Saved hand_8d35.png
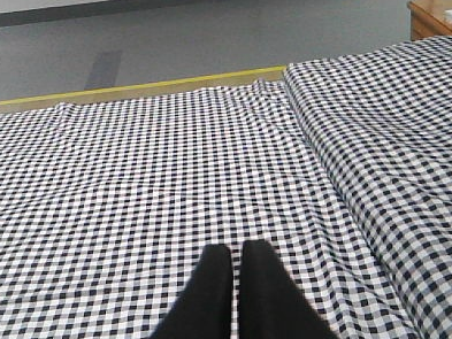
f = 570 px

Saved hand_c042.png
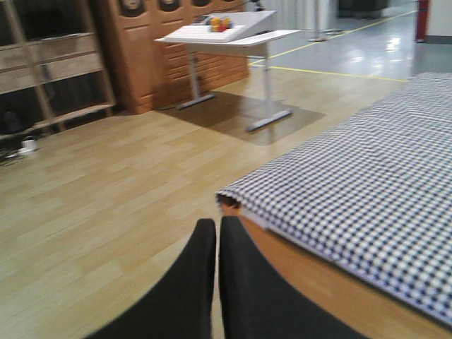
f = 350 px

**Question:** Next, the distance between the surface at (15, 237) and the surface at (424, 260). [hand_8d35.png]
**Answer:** 64.5 cm

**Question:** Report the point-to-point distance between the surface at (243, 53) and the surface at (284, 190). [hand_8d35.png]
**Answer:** 245.5 cm

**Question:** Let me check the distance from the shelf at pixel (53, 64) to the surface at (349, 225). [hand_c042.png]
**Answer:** 288.0 cm

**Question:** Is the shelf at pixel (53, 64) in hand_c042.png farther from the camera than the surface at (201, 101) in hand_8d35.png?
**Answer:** yes

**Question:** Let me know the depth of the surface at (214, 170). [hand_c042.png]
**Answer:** 218.2 cm

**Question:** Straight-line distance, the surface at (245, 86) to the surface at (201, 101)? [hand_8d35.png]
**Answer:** 13.1 cm

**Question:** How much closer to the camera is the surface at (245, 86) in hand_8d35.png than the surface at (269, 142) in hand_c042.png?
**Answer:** 100.3 cm

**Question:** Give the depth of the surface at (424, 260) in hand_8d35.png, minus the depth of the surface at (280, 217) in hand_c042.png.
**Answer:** -20.6 cm

